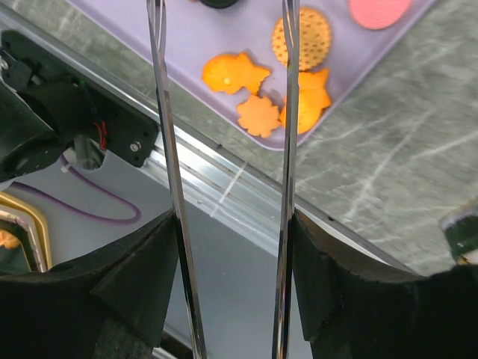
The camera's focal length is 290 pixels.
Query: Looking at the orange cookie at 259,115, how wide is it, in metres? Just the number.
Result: 0.037
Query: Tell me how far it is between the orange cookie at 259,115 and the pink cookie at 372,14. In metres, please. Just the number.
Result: 0.120
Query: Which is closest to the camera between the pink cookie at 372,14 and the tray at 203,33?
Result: pink cookie
